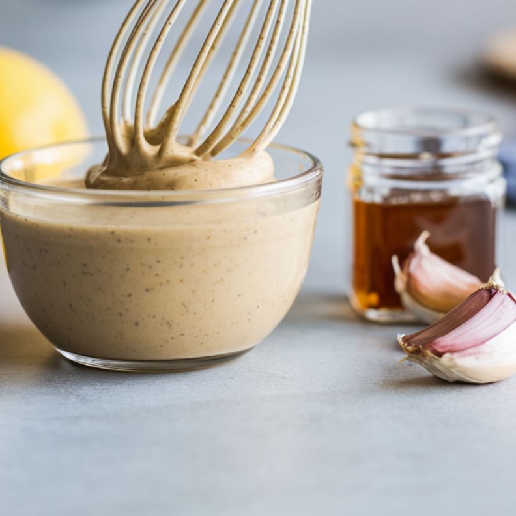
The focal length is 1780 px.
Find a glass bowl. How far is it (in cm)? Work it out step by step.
Pixel: (154, 258)
Endpoints: (4, 249), (307, 265)
Span in the image = √((307 − 4)² + (265 − 249)²) = 303 px
Actual span ≈ 9.0 cm
Distance = focal length × actual span / span in the image = 1780 × 9.0 / 303 = 52.9 cm
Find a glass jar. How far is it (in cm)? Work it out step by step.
Pixel: (421, 198)
Endpoints: (373, 320), (454, 109)
Span in the image = √((454 − 373)² + (320 − 109)²) = 226 px
Actual span ≈ 7.5 cm
Distance = focal length × actual span / span in the image = 1780 × 7.5 / 226 = 59.1 cm
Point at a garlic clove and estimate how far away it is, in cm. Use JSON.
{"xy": [475, 337], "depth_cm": 52.3}
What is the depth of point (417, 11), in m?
1.18
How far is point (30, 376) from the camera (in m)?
0.54
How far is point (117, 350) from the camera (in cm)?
53.3
